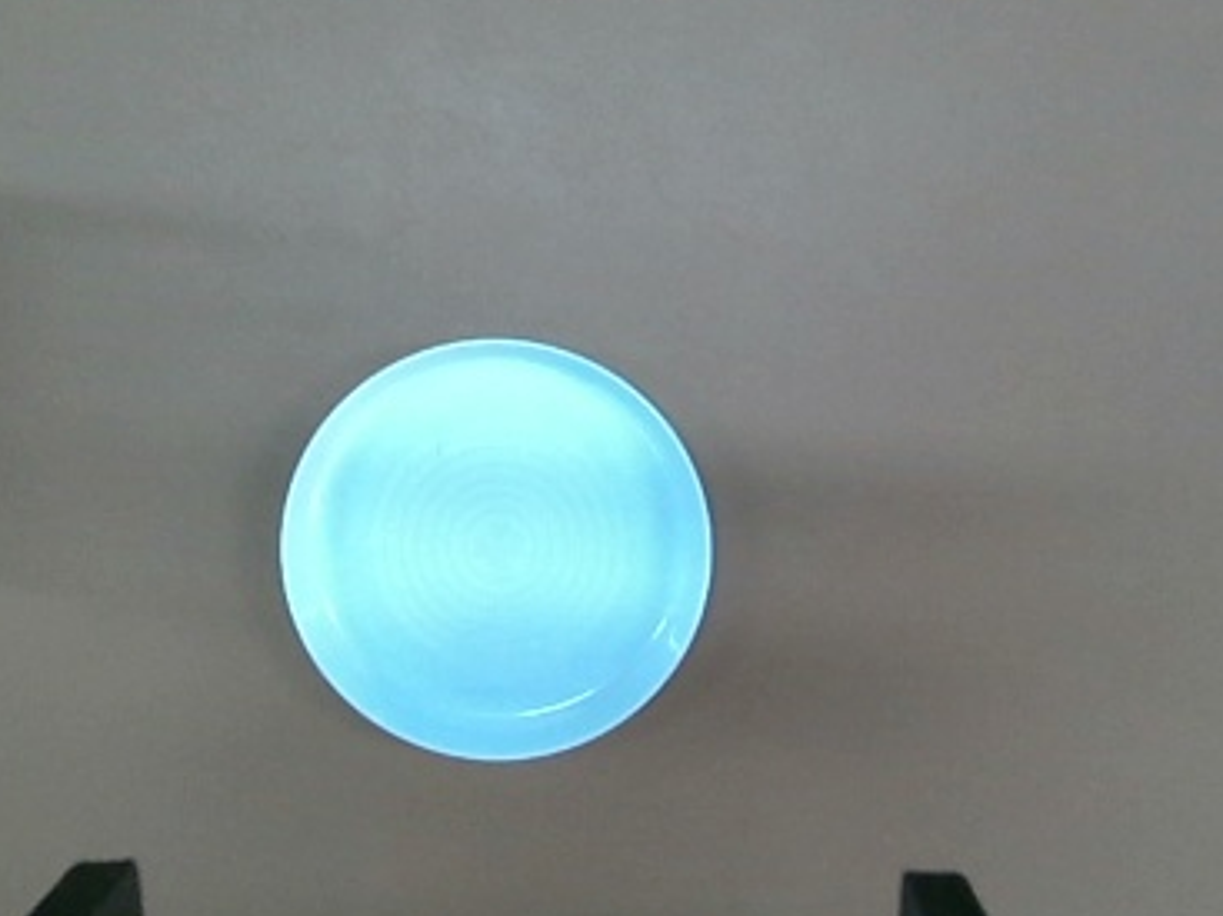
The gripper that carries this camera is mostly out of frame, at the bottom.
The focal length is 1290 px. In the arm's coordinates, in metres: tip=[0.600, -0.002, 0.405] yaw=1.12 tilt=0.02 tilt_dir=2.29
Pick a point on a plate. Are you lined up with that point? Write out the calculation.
Plate: at (494, 547)
Going straight down, the gripper lands at: (576, 484)
Error right in the image: about -0.037 m
Error up in the image: about -0.028 m
Image right, in the arm's axes = (cos(yaw), sin(yaw)) = (cos(1.12), sin(1.12)) = (0.436, 0.900)
Image up, in the arm's axes = (-sin(yaw), cos(yaw)) = (-0.900, 0.436)
Move = error right * image right + error up * image up = -0.037 * (0.436, 0.900) + (-0.028) * (-0.900, 0.436) = (0.009, -0.046) m
New position = tip + move = (0.600, -0.002) + (0.009, -0.046) = (0.609, -0.048) m
Distance to move = sqrt(0.009^2 + (-0.046)^2) = 0.047 m
Lined up (within 0.02 m)? 0.047 >= 0.02, so no
